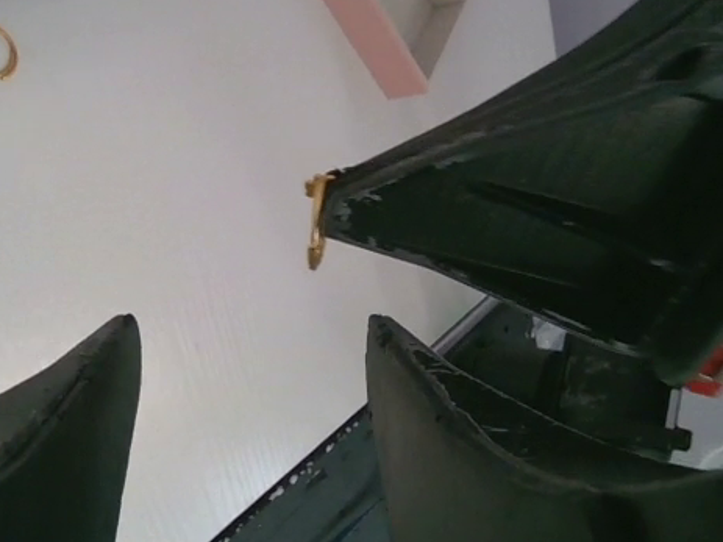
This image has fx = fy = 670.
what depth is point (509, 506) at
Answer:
approx. 6.8 centimetres
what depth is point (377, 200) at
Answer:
approx. 16.0 centimetres
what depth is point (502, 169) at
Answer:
approx. 15.4 centimetres
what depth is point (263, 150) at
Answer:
approx. 36.2 centimetres
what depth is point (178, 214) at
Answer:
approx. 31.9 centimetres
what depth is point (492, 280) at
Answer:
approx. 16.7 centimetres
